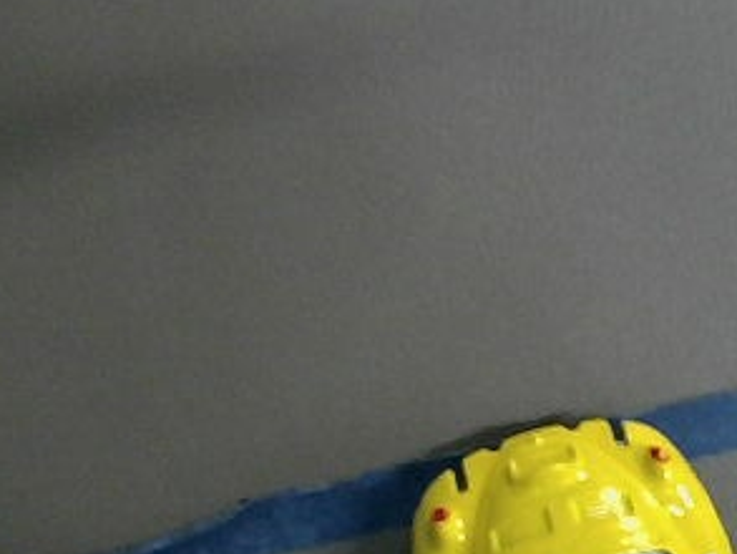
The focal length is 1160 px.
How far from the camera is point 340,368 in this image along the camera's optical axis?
18.5 cm

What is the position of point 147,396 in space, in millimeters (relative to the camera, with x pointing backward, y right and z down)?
(-186, -34, 19)

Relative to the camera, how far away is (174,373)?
186 mm

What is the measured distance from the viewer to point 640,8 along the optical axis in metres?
0.181

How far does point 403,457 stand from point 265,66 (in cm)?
6.4

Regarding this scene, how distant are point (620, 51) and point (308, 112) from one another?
5.0 cm

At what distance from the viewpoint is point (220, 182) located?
185 mm

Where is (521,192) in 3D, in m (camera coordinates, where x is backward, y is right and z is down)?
(-0.182, 0.024, -0.013)

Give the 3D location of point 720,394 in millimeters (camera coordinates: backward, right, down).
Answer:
(-182, 57, 19)

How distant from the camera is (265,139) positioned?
18.4 centimetres

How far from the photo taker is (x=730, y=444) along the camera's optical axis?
18.2 cm

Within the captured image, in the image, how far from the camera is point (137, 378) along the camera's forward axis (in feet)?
0.610

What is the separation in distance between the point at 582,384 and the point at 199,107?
73 mm

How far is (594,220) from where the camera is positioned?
0.182 m

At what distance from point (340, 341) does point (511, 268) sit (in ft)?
0.096

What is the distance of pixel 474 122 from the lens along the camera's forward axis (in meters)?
0.183
